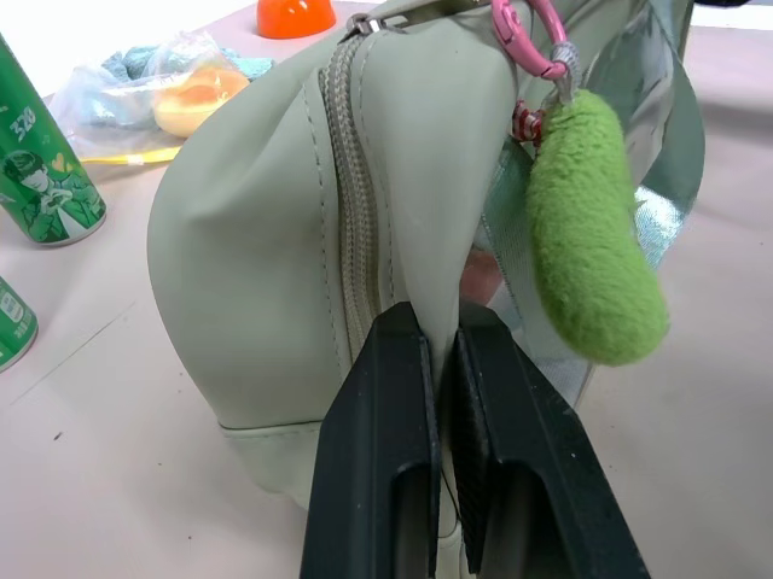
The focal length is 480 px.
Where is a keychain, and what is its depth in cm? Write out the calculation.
Location: (597, 284)
Opposite edges: (527, 190), (626, 165)
Size in pixels = √((626 - 527)² + (190 - 165)²) = 102 px
True size ≈ 1.6 cm
Distance from the camera = focal length · true size / size in pixels = 480 · 1.6 / 102 = 7.5 cm
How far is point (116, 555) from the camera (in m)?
0.179
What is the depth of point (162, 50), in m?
0.429
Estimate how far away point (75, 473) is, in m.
0.204
